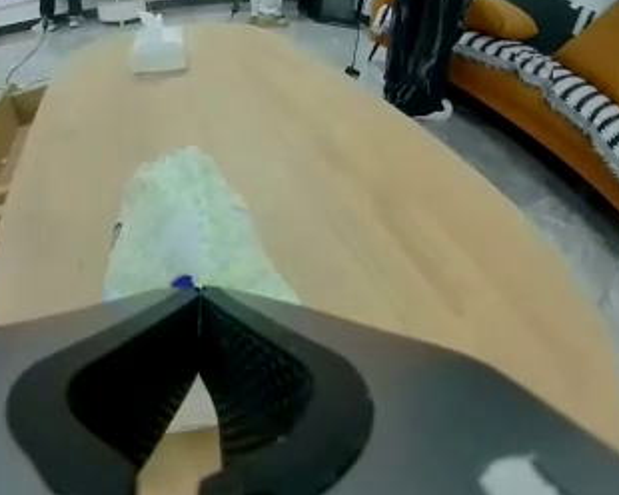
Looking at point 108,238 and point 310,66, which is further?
point 310,66

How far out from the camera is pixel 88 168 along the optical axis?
236 millimetres

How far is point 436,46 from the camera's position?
989mm

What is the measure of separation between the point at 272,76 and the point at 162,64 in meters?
0.178

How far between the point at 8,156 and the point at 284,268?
53.3 centimetres

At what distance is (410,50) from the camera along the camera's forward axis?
107.2cm

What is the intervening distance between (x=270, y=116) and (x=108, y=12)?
2513 mm

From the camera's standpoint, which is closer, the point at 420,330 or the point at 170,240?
the point at 170,240

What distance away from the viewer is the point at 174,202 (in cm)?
13.3

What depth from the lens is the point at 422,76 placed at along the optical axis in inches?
44.13

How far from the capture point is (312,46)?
168.4cm

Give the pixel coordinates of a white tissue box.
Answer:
(156, 50)

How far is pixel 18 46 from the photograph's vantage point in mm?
1189

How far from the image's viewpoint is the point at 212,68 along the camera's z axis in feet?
1.306

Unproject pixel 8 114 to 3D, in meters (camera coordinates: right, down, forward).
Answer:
(-0.565, -0.216, 0.345)

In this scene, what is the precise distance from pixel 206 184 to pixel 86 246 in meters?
0.135

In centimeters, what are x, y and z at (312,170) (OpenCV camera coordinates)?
(0.5, -7.3, 29.4)

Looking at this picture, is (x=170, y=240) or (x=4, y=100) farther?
(x=4, y=100)
